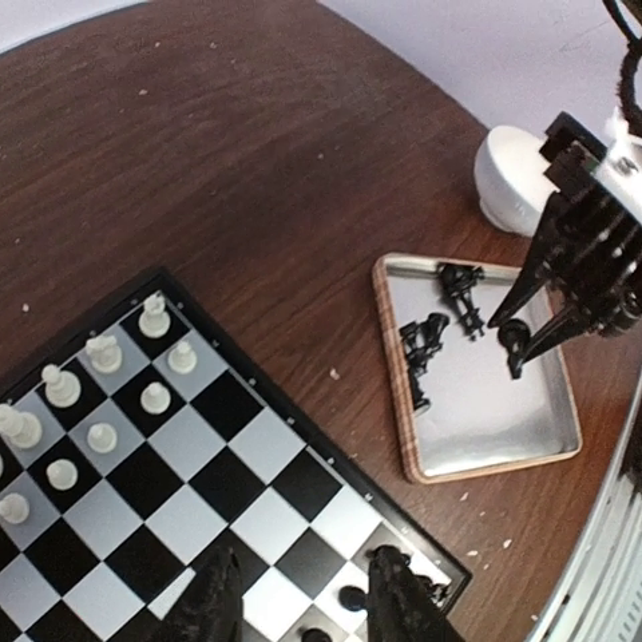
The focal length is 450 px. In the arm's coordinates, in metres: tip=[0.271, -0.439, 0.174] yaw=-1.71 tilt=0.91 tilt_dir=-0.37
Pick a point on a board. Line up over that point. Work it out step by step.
Board: at (230, 468)
Going straight down, the gripper lands at: (224, 548)
Offset right in the picture ≈ 0.000 m
Offset up in the picture ≈ 0.044 m
Picture right, in the arm's axes = (cos(yaw), sin(yaw)) = (cos(-1.71), sin(-1.71)) = (-0.139, -0.990)
Picture up, in the arm's axes = (-sin(yaw), cos(yaw)) = (0.990, -0.139)
Move = offset right * picture right + offset up * picture up = 0.000 * (-0.139, -0.990) + 0.044 * (0.990, -0.139) = (0.044, -0.006) m
Goal = tip + move = (0.271, -0.439) + (0.044, -0.006) = (0.315, -0.445) m
Length of the move = sqrt(0.044^2 + (-0.006)^2) = 0.044 m
Lined up already (within 0.02 m)? 0.044 >= 0.02, so no
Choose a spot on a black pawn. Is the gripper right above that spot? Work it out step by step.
Black pawn: at (352, 598)
Going straight down, the gripper lands at: (224, 548)
Offset right in the picture ≈ 0.069 m
Offset up in the picture ≈ -0.028 m
Picture right, in the arm's axes = (cos(yaw), sin(yaw)) = (cos(-1.71), sin(-1.71)) = (-0.139, -0.990)
Picture up, in the arm's axes = (-sin(yaw), cos(yaw)) = (0.990, -0.139)
Move = offset right * picture right + offset up * picture up = 0.069 * (-0.139, -0.990) + (-0.028) * (0.990, -0.139) = (-0.037, -0.064) m
Goal = tip + move = (0.271, -0.439) + (-0.037, -0.064) = (0.234, -0.503) m
Length of the move = sqrt((-0.037)^2 + (-0.064)^2) = 0.074 m
Lined up (within 0.02 m)? 0.074 >= 0.02, so no
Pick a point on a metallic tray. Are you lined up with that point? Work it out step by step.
Metallic tray: at (490, 421)
Going straight down, the gripper lands at: (224, 548)
Offset right in the picture ≈ 0.191 m
Offset up in the picture ≈ 0.087 m
Picture right, in the arm's axes = (cos(yaw), sin(yaw)) = (cos(-1.71), sin(-1.71)) = (-0.139, -0.990)
Picture up, in the arm's axes = (-sin(yaw), cos(yaw)) = (0.990, -0.139)
Move = offset right * picture right + offset up * picture up = 0.191 * (-0.139, -0.990) + 0.087 * (0.990, -0.139) = (0.060, -0.201) m
Goal = tip + move = (0.271, -0.439) + (0.060, -0.201) = (0.331, -0.640) m
Length of the move = sqrt(0.060^2 + (-0.201)^2) = 0.210 m
Lined up (within 0.02 m)? 0.210 >= 0.02, so no
